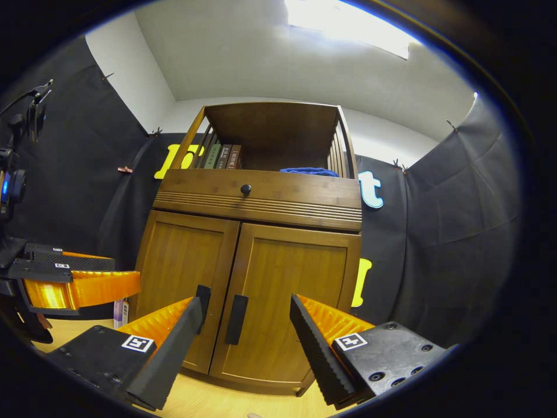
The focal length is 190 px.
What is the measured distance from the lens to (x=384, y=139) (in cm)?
142.4

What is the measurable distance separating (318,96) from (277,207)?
206.0cm

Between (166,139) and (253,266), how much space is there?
1.222m

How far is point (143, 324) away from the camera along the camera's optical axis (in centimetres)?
6.6

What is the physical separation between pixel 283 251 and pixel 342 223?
0.150 metres

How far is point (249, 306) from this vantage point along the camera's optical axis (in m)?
0.338

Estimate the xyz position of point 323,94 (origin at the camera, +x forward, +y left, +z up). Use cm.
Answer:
(173.6, -59.6, 148.1)

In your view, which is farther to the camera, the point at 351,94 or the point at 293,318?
the point at 351,94

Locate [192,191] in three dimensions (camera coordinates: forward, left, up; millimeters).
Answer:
(455, 228, 55)

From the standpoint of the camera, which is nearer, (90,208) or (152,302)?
(152,302)

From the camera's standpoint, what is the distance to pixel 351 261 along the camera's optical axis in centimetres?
36.8

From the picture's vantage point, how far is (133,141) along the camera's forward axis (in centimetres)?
90.0

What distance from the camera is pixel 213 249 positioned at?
0.392 meters

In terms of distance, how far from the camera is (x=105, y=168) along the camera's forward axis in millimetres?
697

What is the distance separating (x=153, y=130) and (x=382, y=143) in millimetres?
1942

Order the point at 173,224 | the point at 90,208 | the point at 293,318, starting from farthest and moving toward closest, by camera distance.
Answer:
the point at 90,208 → the point at 173,224 → the point at 293,318

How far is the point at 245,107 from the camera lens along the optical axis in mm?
680

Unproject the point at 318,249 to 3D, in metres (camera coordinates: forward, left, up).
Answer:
(0.383, -0.088, -0.097)

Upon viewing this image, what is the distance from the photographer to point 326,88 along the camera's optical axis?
5.363 feet

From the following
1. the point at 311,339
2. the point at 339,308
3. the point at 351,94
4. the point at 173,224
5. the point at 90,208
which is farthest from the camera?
the point at 351,94

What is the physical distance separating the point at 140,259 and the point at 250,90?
2.237 metres

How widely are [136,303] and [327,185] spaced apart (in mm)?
615

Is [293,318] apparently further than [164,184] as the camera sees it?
No
